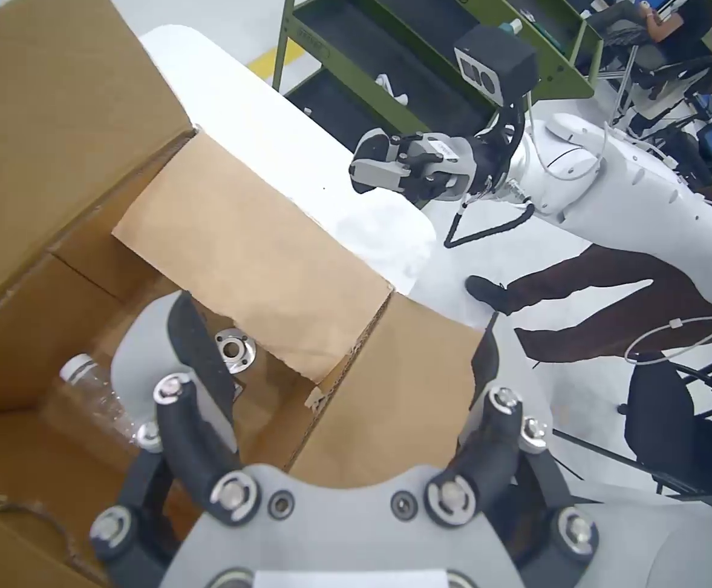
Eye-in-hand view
How much farther the spot at pixel <558, 191> is than the plastic bottle @ <99, 397> from the camera: 4.3 centimeters.
Judging by eye, the spot at pixel <391, 114> is 84.0 centimeters from the camera.
From the lens, the spot at pixel <216, 426> is about 7.8 centimeters away.
Judging by eye, the spot at pixel <150, 17> is 113.4 centimeters from the camera.
